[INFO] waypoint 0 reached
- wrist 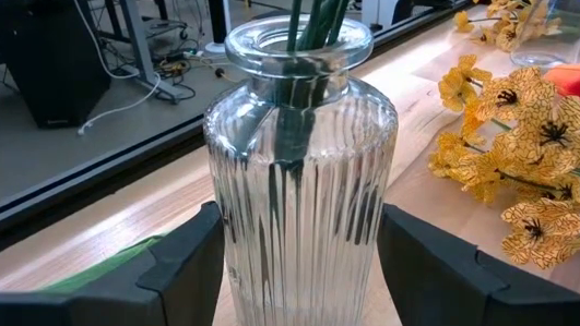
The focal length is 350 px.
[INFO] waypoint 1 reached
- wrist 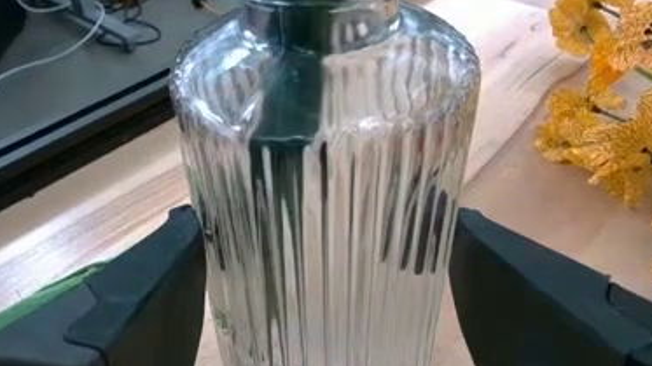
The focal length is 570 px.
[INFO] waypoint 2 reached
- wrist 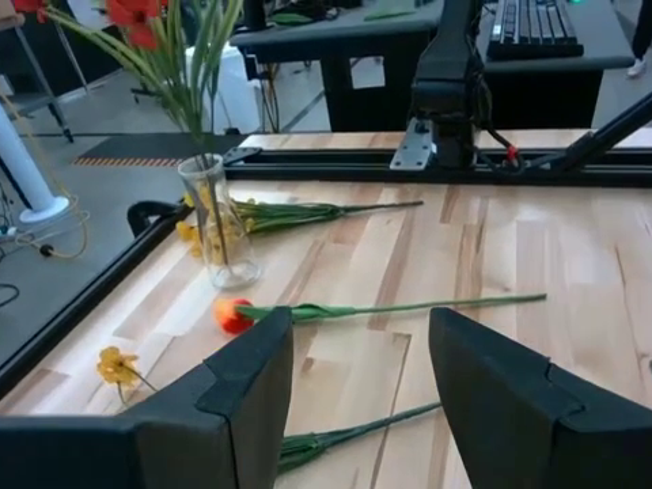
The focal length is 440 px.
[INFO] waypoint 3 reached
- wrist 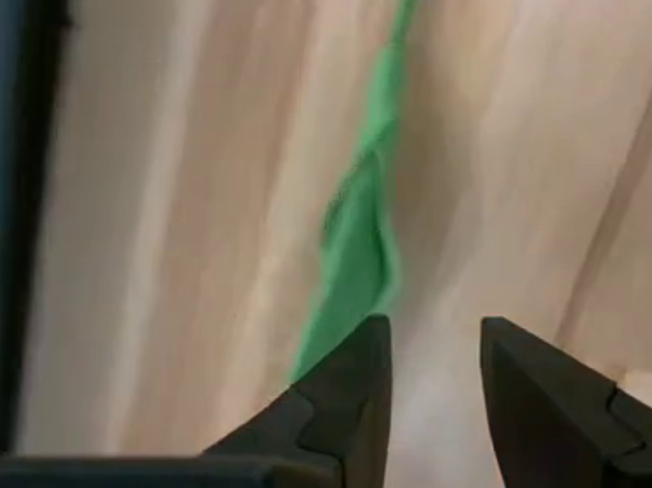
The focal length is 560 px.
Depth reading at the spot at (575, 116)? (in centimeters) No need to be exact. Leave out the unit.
13

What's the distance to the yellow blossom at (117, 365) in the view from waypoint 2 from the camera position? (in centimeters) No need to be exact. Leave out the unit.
38

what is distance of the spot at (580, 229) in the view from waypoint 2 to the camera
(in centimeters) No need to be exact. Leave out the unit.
48

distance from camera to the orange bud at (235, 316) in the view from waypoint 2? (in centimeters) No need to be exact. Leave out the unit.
42

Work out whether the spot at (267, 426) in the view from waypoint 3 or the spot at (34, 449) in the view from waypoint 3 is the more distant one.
spot at (34, 449) in the view from waypoint 3

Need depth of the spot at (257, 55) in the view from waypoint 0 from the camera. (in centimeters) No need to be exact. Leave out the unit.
7

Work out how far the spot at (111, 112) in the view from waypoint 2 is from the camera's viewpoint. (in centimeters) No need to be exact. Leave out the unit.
428

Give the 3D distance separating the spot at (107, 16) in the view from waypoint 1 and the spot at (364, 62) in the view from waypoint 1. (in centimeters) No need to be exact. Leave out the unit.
242

